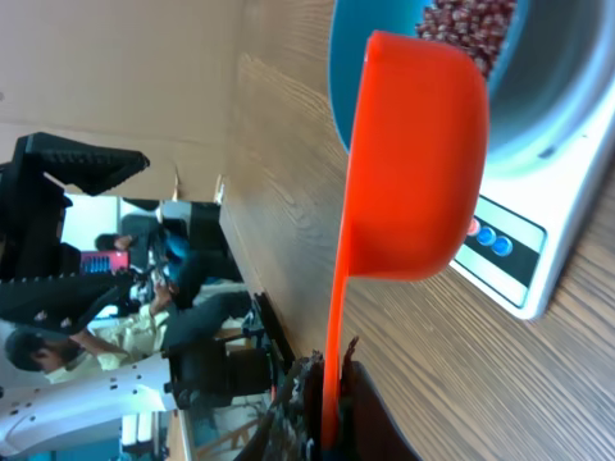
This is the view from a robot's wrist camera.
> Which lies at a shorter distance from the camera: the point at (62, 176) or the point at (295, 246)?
the point at (62, 176)
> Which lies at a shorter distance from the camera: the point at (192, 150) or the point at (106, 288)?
the point at (106, 288)
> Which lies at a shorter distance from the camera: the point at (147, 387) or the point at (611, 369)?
the point at (611, 369)
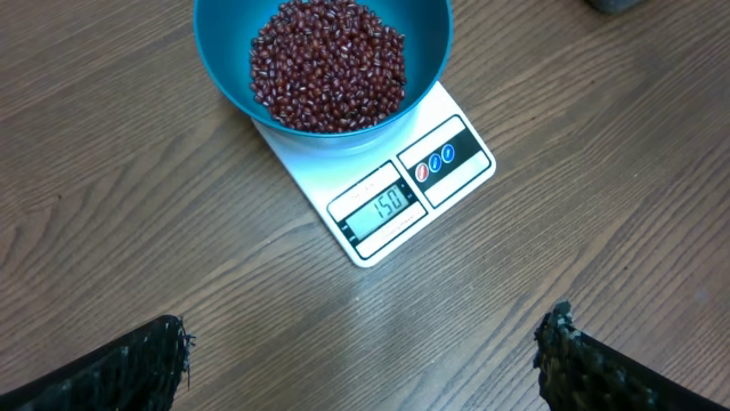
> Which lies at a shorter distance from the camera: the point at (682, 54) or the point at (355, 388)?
the point at (355, 388)
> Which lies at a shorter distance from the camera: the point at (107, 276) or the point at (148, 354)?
the point at (148, 354)
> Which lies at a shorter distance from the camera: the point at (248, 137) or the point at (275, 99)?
the point at (275, 99)
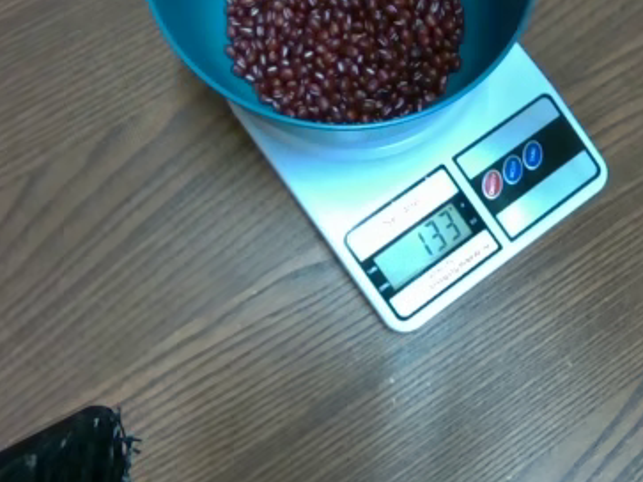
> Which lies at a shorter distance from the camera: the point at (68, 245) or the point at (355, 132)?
the point at (355, 132)
